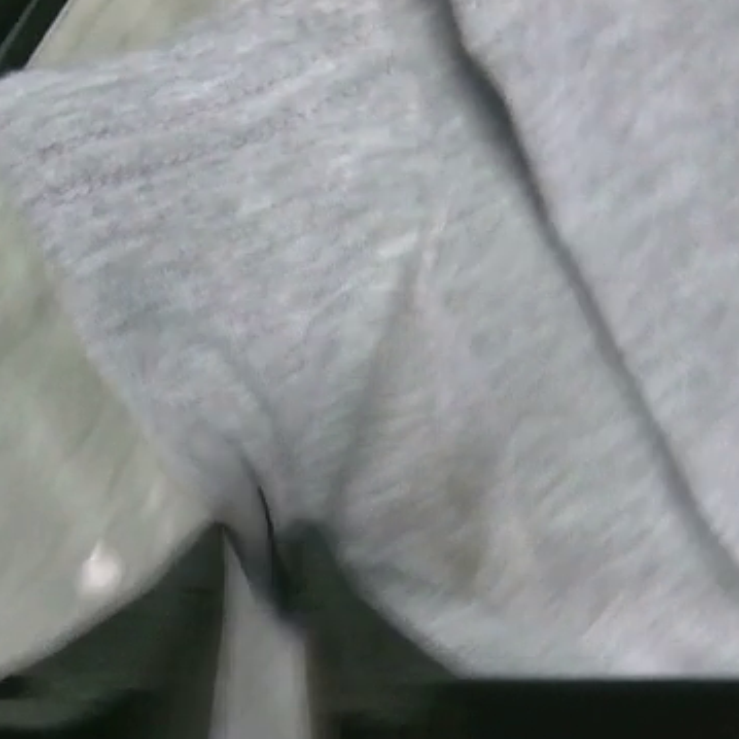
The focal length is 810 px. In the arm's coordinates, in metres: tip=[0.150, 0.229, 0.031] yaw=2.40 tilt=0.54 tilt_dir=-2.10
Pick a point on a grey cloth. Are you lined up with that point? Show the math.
Grey cloth: at (591, 388)
Where the gripper would land: (276, 501)
Error right in the picture ~ 0.061 m
Error up in the picture ~ 0.024 m
Picture right, in the arm's axes = (cos(yaw), sin(yaw)) = (cos(2.40), sin(2.40)) = (-0.737, 0.675)
Picture up, in the arm's axes = (-sin(yaw), cos(yaw)) = (-0.675, -0.737)
Move = error right * picture right + error up * picture up = 0.061 * (-0.737, 0.675) + 0.024 * (-0.675, -0.737) = (-0.061, 0.023) m
New position = tip + move = (0.150, 0.229) + (-0.061, 0.023) = (0.089, 0.252) m
Distance to move = sqrt((-0.061)**2 + 0.023**2) = 0.065 m
Lined up (within 0.02 m)? 0.065 >= 0.02, so no
